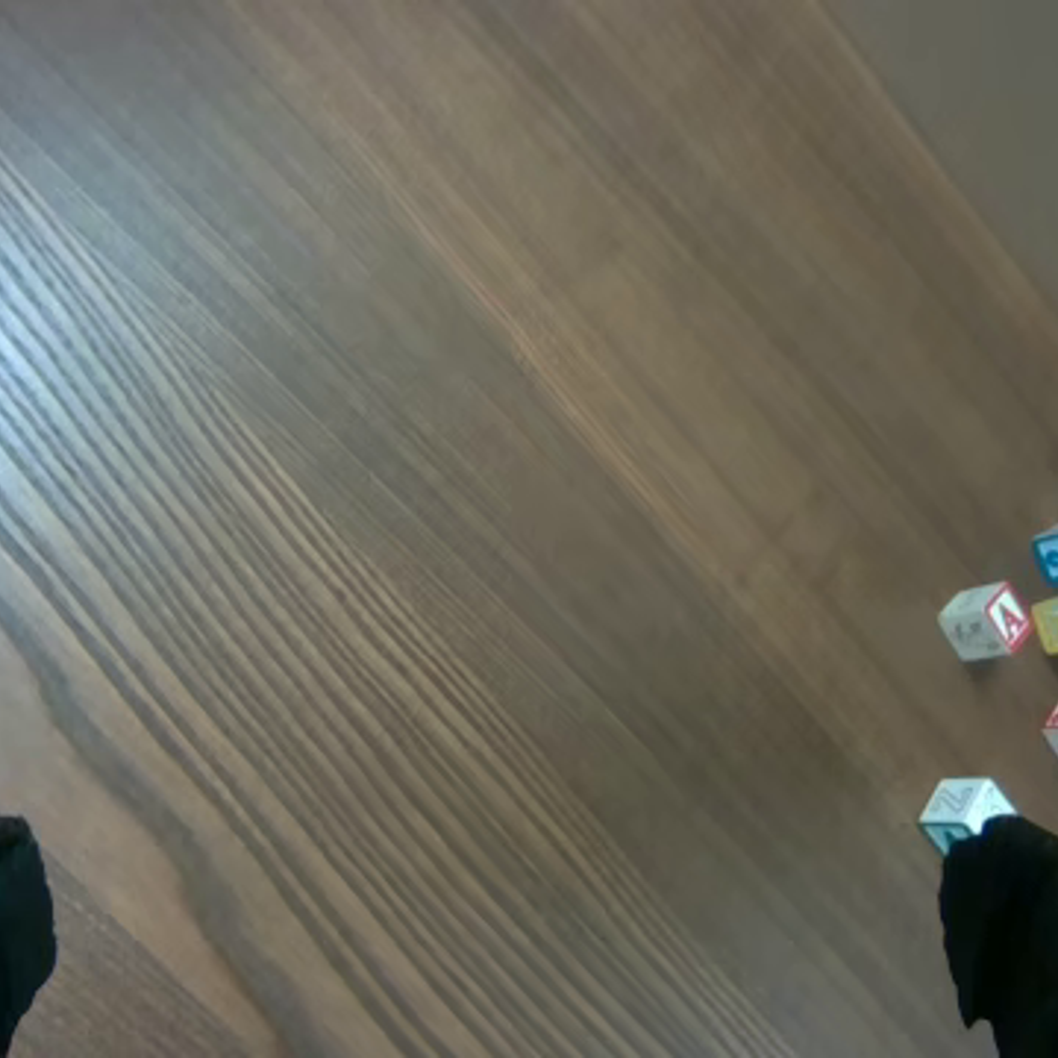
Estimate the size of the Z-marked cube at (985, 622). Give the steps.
True span ≈ 4.0 cm
Edges: (947, 635), (1023, 610)
Span in pixels = √((1023 - 947)² + (635 - 610)²) = 80 px
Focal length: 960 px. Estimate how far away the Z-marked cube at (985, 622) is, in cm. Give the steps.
Distance from the camera = focal length · true span / span in pixels = 960 · 4.0 / 80 = 48.0 cm
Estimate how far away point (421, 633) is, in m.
0.380
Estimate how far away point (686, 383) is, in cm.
48.0
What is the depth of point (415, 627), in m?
0.380
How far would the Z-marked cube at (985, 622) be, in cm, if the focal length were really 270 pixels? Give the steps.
Distance from the camera = focal length · true span / span in pixels = 270 · 4.0 / 80 = 13.5 cm
